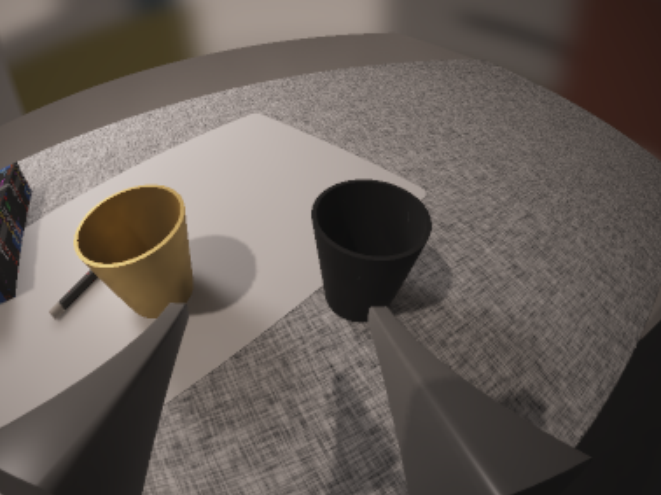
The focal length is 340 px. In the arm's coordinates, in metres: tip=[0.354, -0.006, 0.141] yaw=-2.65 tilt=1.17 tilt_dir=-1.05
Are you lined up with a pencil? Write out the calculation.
Pencil: at (72, 294)
Spot straight below the gripper: (290, 410)
Gap right in the image: about -0.187 m
Gap up in the image: about 0.082 m
Image right, in the arm's axes = (cos(yaw), sin(yaw)) = (cos(-2.65), sin(-2.65)) = (-0.882, -0.472)
Image up, in the arm's axes = (-sin(yaw), cos(yaw)) = (0.472, -0.882)
Move = gap right * image right + gap up * image up = -0.187 * (-0.882, -0.472) + 0.082 * (0.472, -0.882) = (0.204, 0.016) m
Target = tip + move = (0.354, -0.006) + (0.204, 0.016) = (0.558, 0.010) m
Length of the move = sqrt(0.204^2 + 0.016^2) = 0.205 m
Lined up (within 0.02 m)? 0.205 >= 0.02, so no
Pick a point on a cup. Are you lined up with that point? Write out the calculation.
Cup: at (368, 231)
Spot straight below the gripper: (290, 410)
Gap right in the image: about 0.060 m
Gap up in the image: about 0.116 m
Image right, in the arm's axes = (cos(yaw), sin(yaw)) = (cos(-2.65), sin(-2.65)) = (-0.882, -0.472)
Image up, in the arm's axes = (-sin(yaw), cos(yaw)) = (0.472, -0.882)
Move = gap right * image right + gap up * image up = 0.060 * (-0.882, -0.472) + 0.116 * (0.472, -0.882) = (0.002, -0.131) m
Target = tip + move = (0.354, -0.006) + (0.002, -0.131) = (0.356, -0.137) m
Length of the move = sqrt(0.002^2 + (-0.131)^2) = 0.131 m
Lined up (within 0.02 m)? 0.131 >= 0.02, so no
